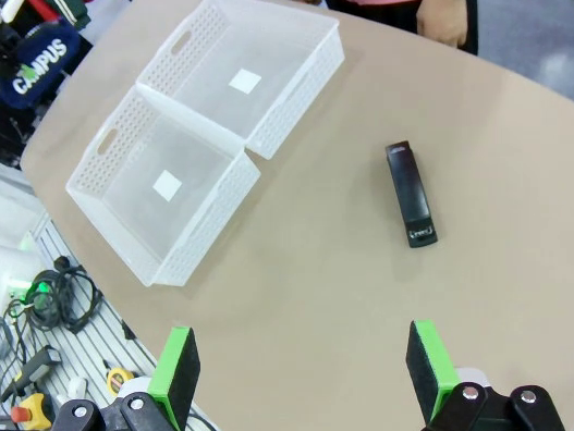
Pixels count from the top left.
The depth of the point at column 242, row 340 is 47 centimetres.
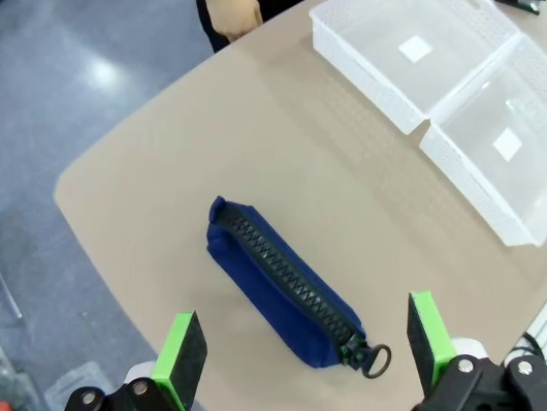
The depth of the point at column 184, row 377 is 11 centimetres.
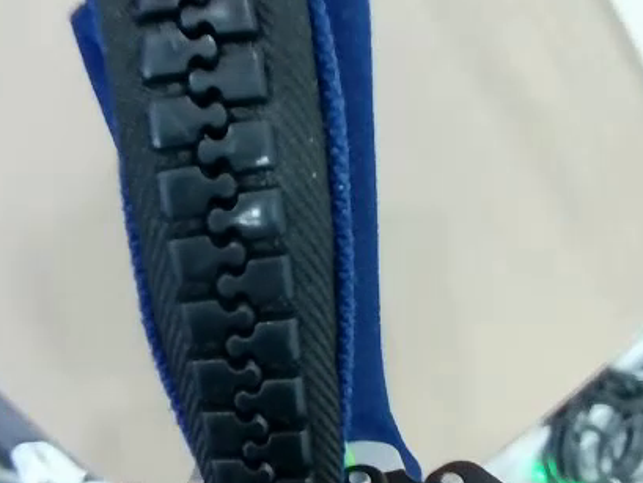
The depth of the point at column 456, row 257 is 32 centimetres.
